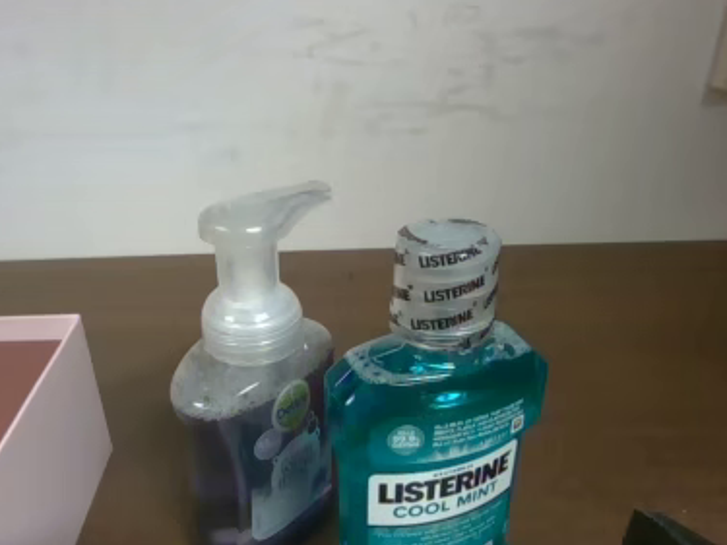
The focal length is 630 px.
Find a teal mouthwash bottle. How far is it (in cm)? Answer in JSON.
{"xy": [433, 388], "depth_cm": 19.9}
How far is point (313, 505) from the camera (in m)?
0.311
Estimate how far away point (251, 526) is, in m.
0.284
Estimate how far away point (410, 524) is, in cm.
22.5
